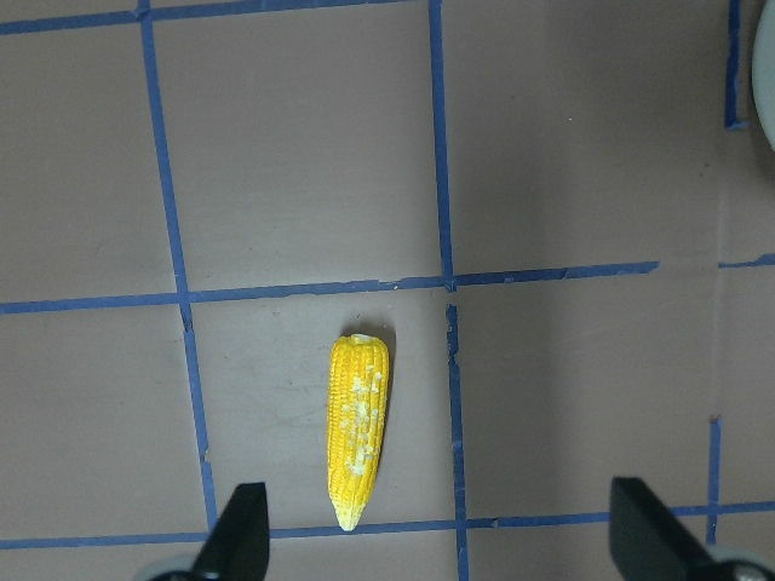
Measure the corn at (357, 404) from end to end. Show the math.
Actual span ≈ 17.7 cm
Edge pixels: (350, 529), (361, 336)
Span in the image = √((361 - 350)² + (529 - 336)²) = 193 px
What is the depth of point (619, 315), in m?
0.50
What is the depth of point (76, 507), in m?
0.54
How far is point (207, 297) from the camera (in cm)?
49.8
